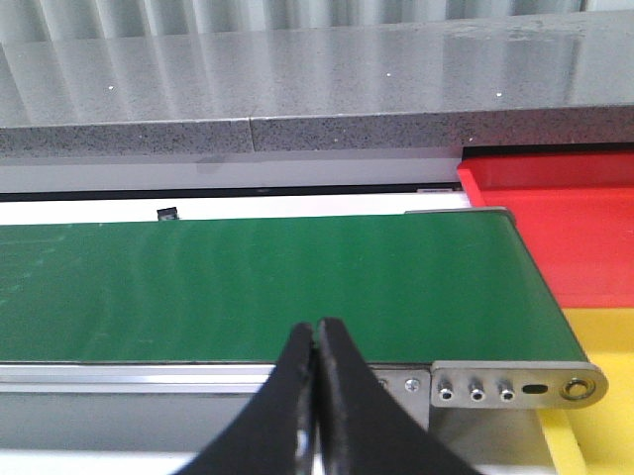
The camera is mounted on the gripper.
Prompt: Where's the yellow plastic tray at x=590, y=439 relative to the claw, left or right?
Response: right

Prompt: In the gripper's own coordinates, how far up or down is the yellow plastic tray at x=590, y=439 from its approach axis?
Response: 13.4 centimeters down

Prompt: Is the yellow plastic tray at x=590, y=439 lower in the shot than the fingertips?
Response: yes

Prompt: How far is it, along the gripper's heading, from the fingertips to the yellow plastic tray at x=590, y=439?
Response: about 11.4 centimeters

